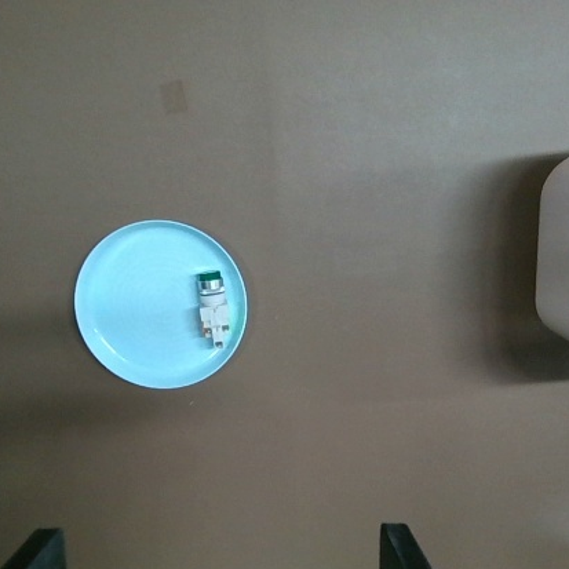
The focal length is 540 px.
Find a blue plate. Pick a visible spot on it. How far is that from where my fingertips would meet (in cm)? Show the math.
Where the fingertips would meet: at (226, 538), depth: about 16.4 cm
Blue plate: at (137, 303), depth: about 58.5 cm
Forward = object depth - fingertip depth = 58.5 - 16.4 = 42.1 cm
Right of the fingertips: about -12.4 cm
Down from the fingertips: about -9.8 cm
Straight-line distance = sqrt(forward^2 + right^2 + down^2) = sqrt(42.1^2 + (-12.4)^2 + (-9.8)^2) = 45.0 cm
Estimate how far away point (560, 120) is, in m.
0.556
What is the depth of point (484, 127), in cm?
55.6
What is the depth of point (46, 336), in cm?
59.5
